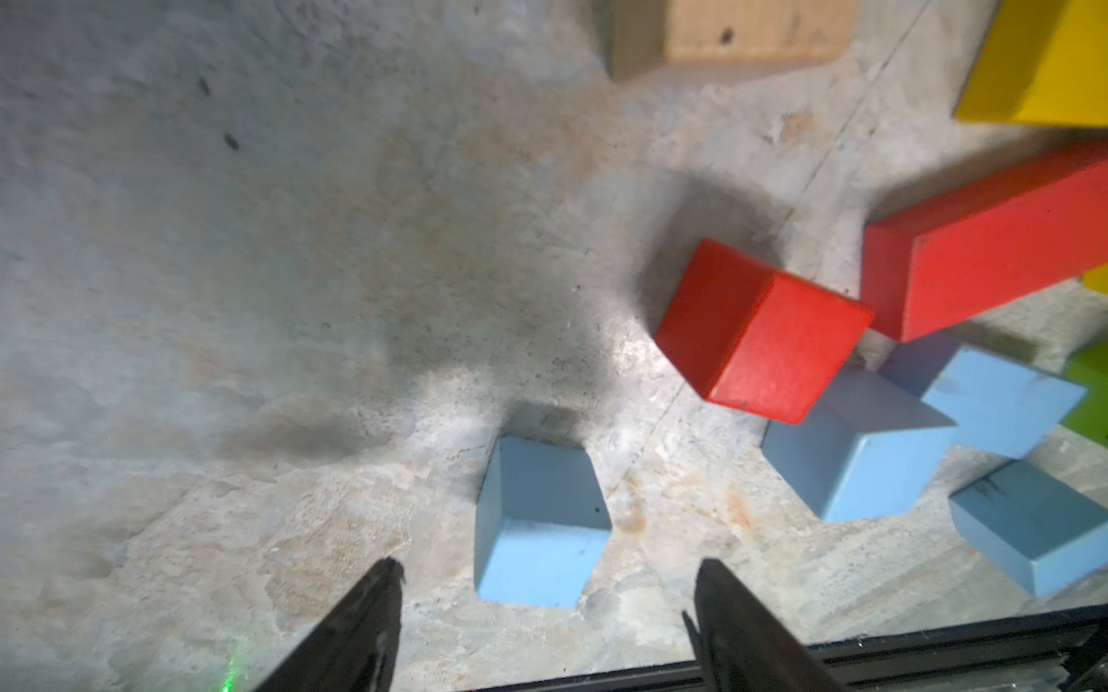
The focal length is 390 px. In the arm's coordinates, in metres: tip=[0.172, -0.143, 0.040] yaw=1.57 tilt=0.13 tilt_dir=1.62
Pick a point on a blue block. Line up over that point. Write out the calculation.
Blue block: at (544, 522)
Spot straight below the gripper: (545, 555)
Offset right in the picture ≈ 0.000 m
Offset up in the picture ≈ 0.010 m
Picture right, in the arm's axes = (cos(yaw), sin(yaw)) = (cos(1.57), sin(1.57)) = (0.001, 1.000)
Picture up, in the arm's axes = (-sin(yaw), cos(yaw)) = (-1.000, 0.001)
Move = offset right * picture right + offset up * picture up = 0.000 * (0.001, 1.000) + 0.010 * (-1.000, 0.001) = (-0.010, 0.000) m
Target = tip + move = (0.172, -0.143) + (-0.010, 0.000) = (0.162, -0.143) m
Length of the move = sqrt((-0.010)^2 + 0.000^2) = 0.010 m
Lined up to begin with (within 0.02 m)? 0.010 < 0.02, so yes
